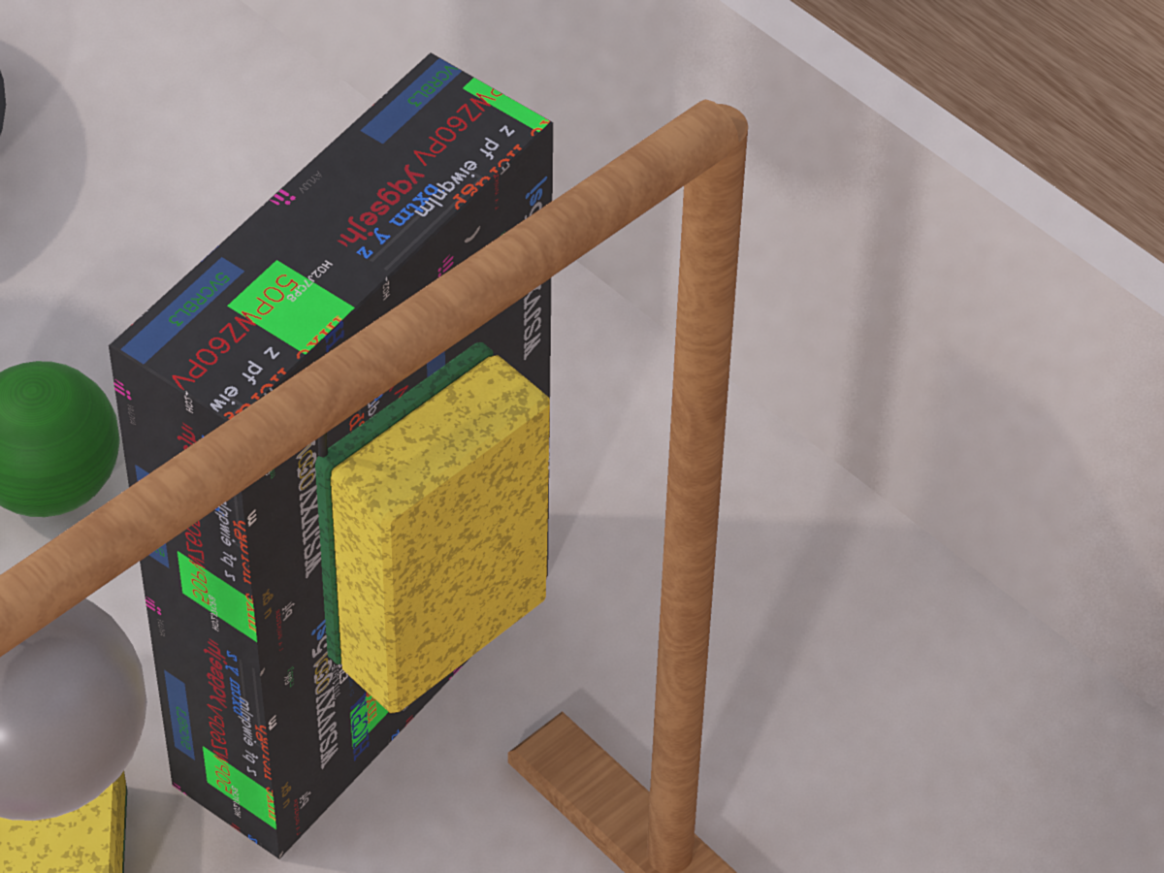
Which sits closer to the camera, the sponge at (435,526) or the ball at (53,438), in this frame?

Looks like the sponge.

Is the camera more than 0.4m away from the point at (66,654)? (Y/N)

Y

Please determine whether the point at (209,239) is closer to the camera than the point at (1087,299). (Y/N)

N

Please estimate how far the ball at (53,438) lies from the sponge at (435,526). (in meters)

My estimate is 0.5m.

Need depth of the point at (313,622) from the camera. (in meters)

Depth: 1.3m.

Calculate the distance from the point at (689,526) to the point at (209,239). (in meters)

Around 0.5m.

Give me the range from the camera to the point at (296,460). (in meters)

Maybe 1.2m.

